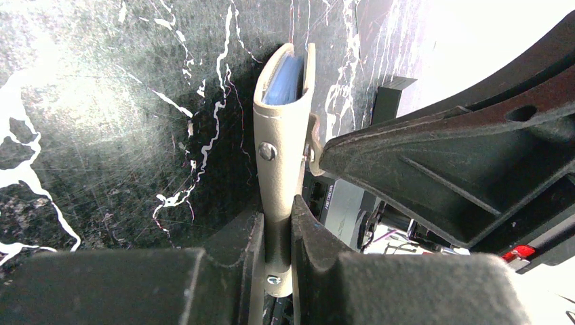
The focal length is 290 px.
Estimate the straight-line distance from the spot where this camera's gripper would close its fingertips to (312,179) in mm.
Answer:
63

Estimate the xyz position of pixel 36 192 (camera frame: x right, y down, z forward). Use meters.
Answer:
(-0.062, 0.007, 0.073)

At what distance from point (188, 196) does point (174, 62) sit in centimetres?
5.2

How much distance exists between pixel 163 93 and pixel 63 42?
3.1cm

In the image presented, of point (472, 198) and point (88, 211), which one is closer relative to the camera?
point (88, 211)

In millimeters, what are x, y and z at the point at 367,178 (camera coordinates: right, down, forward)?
(42, 6, 143)

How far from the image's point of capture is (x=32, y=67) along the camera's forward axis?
0.213 ft

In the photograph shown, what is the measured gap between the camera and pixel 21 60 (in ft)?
0.207

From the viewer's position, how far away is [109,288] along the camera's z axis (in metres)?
0.031

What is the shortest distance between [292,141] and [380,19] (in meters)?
0.223

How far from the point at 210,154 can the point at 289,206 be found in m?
0.041

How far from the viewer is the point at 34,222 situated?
0.243 ft

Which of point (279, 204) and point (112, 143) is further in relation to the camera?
point (279, 204)

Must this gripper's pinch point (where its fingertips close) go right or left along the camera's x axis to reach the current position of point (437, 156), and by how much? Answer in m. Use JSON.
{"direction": "right", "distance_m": 0.071}

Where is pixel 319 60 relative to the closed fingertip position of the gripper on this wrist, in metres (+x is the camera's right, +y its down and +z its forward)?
(0.026, -0.083, 0.033)

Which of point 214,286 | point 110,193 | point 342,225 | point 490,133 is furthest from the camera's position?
point 342,225

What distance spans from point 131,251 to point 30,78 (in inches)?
2.32

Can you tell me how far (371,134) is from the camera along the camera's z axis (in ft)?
0.444

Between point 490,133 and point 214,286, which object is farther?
point 490,133

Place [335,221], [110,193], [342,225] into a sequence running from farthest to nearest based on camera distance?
[342,225] > [335,221] > [110,193]

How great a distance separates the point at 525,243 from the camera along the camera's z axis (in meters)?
0.119

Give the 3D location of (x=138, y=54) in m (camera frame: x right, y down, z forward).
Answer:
(-0.042, -0.032, 0.085)

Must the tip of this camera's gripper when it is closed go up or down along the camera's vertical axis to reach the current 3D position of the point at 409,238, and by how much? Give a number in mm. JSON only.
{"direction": "down", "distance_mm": 112}

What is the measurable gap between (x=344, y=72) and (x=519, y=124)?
5.32 inches

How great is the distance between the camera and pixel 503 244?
12.5 centimetres

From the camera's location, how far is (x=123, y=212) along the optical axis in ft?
0.313

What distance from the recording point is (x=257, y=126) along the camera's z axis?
0.091 metres
